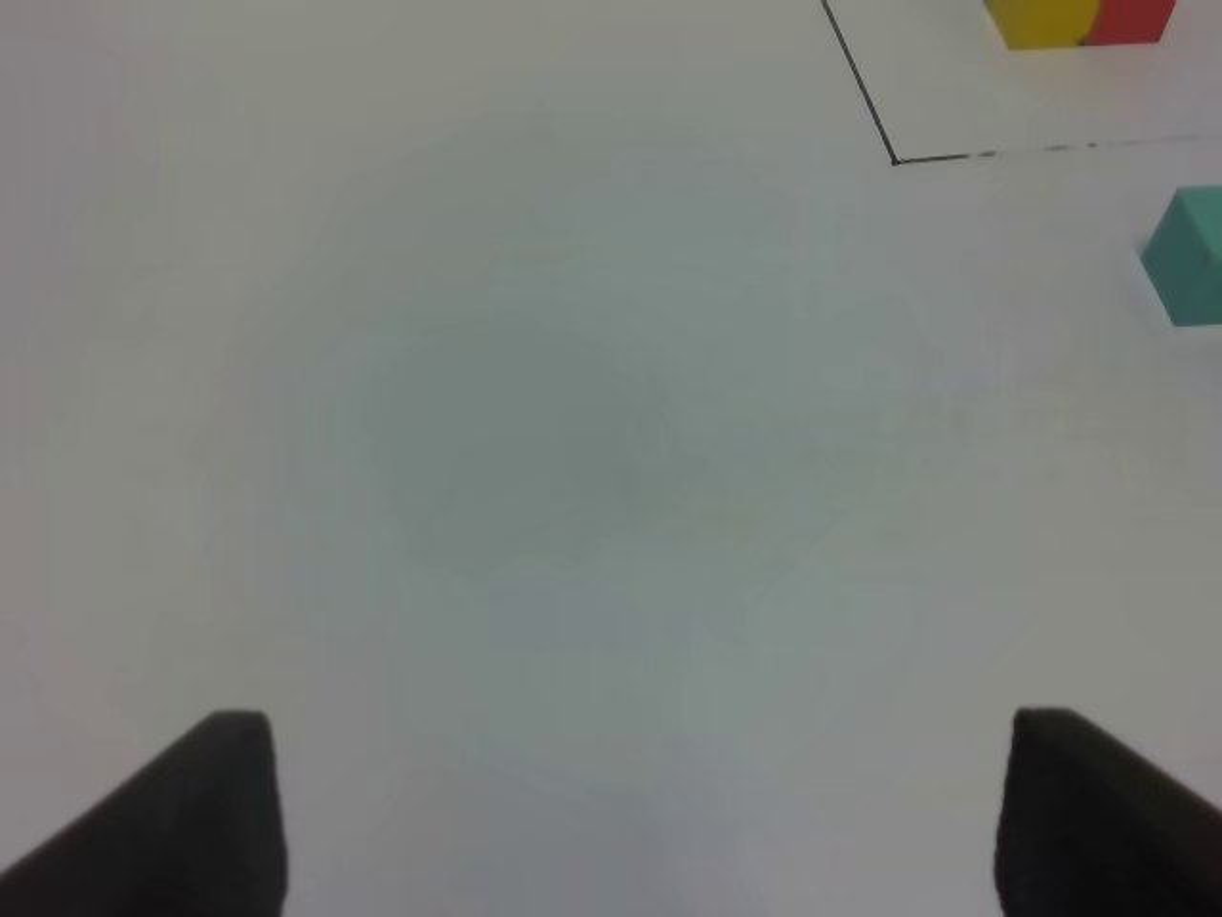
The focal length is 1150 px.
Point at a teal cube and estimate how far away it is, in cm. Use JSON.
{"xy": [1180, 258], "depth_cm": 46.6}
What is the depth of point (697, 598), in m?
0.388
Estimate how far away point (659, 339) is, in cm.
45.9
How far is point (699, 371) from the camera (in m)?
0.450
